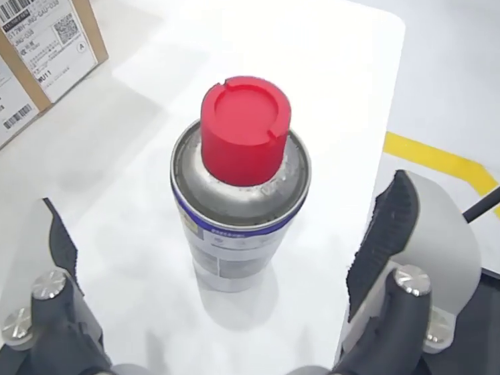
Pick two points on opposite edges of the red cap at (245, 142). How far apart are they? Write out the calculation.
Real span ≈ 4.2 cm
Edges: (245, 76), (245, 186)
Span in the image = 186 − 76 = 110 px
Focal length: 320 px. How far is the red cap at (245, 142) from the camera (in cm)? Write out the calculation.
Distance = focal length × real span / span in the image = 320 × 4.2 / 110 = 12.2 cm
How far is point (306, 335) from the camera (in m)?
0.253
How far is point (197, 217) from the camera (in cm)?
13.6
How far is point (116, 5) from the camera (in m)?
0.451
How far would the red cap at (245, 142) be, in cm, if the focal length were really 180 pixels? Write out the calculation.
Distance = focal length × real span / span in the image = 180 × 4.2 / 110 = 6.9 cm
